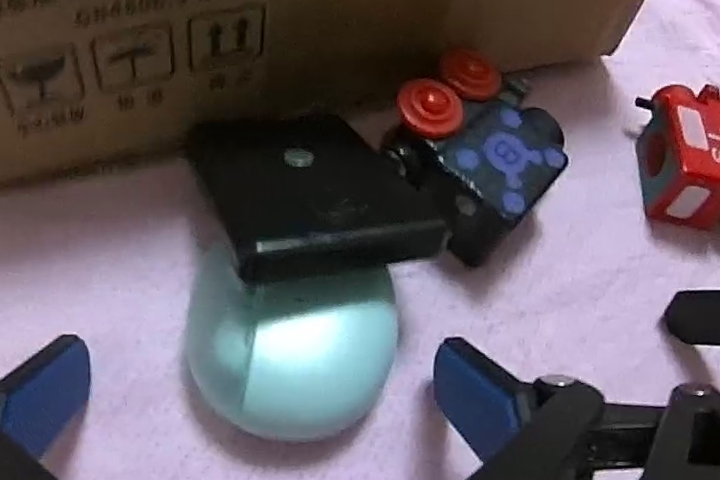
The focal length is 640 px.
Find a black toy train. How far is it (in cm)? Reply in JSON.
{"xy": [487, 167], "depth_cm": 16.4}
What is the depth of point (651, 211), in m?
0.19
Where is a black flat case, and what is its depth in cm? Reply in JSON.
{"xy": [316, 197], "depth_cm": 15.1}
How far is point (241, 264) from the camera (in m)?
0.13
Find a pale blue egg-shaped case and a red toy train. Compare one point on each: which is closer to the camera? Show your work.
Pale blue egg-shaped case: at (294, 361), depth ≈ 13.7 cm
Red toy train: at (698, 159), depth ≈ 17.2 cm
Depths: 13.7 < 17.2
Closer to the camera: pale blue egg-shaped case
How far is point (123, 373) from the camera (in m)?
0.15
